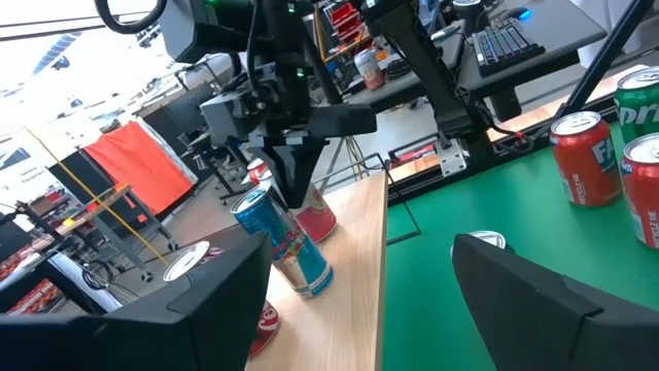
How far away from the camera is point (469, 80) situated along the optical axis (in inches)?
37.23

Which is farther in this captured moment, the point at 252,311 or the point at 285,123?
the point at 285,123

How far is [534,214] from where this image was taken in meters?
0.506

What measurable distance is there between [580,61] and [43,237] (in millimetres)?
3680

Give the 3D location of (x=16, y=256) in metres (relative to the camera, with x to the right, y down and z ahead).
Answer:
(-2.448, 0.523, 2.562)

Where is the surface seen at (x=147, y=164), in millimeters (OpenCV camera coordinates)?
(-2718, -356, 4880)

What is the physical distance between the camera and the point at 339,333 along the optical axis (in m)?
0.318

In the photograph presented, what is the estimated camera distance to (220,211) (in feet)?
14.027

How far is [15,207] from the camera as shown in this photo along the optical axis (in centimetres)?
261.3

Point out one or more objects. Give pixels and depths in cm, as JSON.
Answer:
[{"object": "tall blue can", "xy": [283, 242], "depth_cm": 34.3}]

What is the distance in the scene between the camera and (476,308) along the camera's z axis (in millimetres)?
92

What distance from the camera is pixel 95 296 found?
2.856 m

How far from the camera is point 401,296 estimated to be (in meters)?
0.517

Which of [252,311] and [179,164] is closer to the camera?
[252,311]

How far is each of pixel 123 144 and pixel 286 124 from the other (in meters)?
5.294

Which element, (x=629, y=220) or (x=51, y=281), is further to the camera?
(x=51, y=281)

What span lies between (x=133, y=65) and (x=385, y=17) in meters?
5.371

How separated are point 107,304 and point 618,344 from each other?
3.649 m
